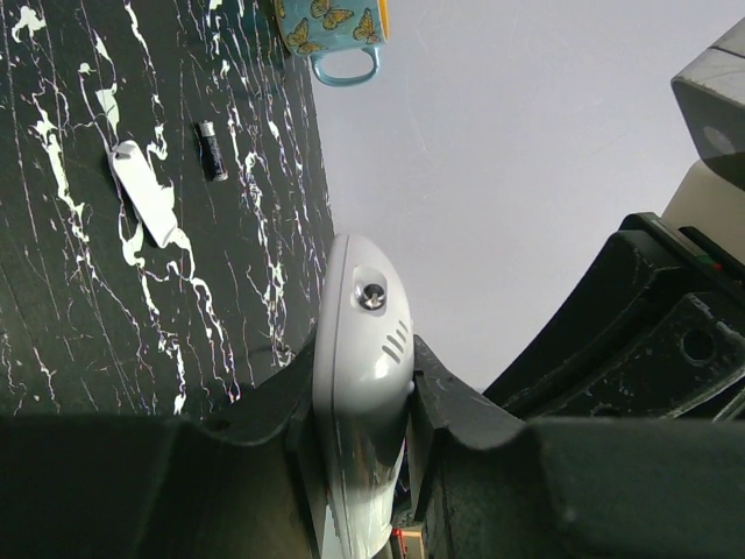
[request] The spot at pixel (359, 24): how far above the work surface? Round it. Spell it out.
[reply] Nine centimetres.
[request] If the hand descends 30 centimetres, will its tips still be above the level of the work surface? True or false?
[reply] False.
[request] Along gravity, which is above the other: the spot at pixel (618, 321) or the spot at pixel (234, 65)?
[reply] The spot at pixel (618, 321).
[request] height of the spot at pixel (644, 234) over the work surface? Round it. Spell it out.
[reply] Twenty-three centimetres.
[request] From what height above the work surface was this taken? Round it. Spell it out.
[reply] Seventeen centimetres.
